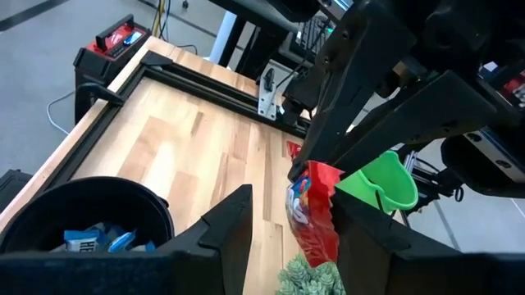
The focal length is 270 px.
Identify whether the black basket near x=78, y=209 is left or right of the gripper in the image.
Left.
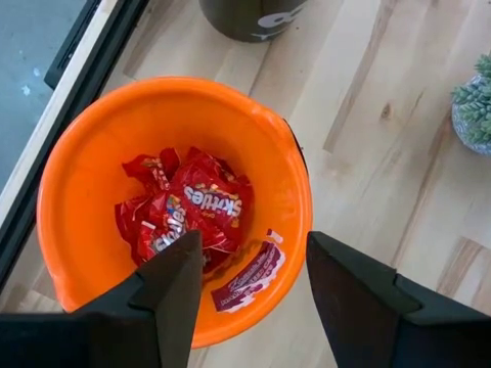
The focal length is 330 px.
Identify whether the round orange plastic bucket near x=81, y=174 is left or right of the gripper in the image.
Left.
